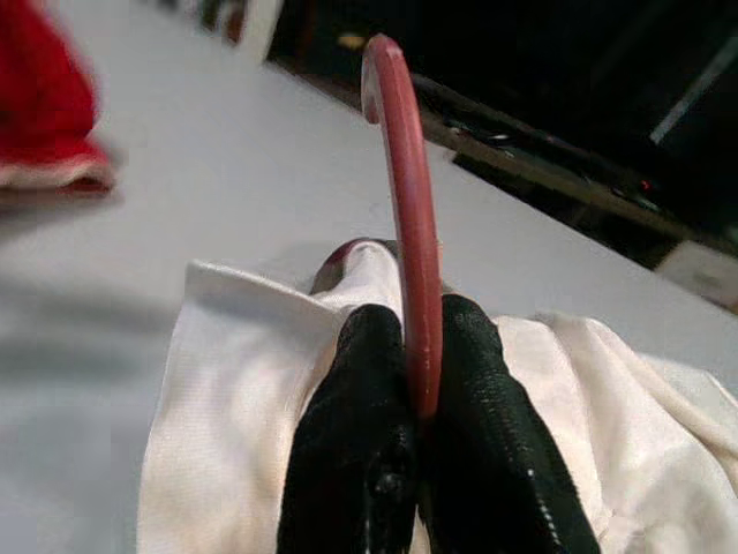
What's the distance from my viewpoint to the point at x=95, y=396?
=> 15.6 centimeters
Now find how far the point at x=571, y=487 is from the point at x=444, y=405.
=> 1.9 centimeters
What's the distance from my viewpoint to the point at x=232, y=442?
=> 12.4 centimeters
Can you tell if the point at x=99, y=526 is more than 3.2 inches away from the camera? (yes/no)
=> Yes
